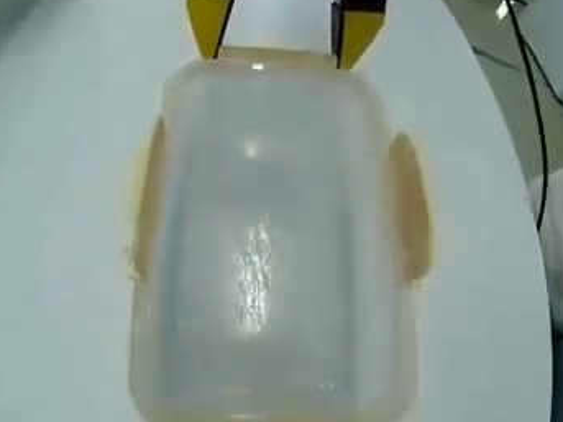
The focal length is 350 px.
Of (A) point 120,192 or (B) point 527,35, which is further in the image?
(B) point 527,35

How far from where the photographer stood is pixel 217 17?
0.488 feet

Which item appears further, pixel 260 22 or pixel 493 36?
pixel 493 36

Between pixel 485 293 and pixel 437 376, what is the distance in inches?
2.78

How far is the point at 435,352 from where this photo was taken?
0.619 ft

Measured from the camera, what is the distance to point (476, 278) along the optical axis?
0.213m

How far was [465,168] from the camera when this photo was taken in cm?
24.9

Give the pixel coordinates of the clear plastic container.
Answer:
(271, 258)

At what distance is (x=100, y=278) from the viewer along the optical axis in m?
0.182

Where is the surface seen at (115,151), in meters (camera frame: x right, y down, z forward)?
(-0.111, -0.044, 0.217)

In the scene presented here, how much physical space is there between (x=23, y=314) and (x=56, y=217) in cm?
6.6

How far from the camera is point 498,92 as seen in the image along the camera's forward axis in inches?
57.72

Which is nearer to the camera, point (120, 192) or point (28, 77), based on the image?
point (120, 192)

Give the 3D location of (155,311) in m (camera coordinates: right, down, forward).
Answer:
(-0.070, 0.053, 0.176)

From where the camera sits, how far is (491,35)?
173.5cm

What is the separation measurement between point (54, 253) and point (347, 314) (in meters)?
0.183

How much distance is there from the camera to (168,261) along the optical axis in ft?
0.584

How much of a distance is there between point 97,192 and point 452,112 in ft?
0.937
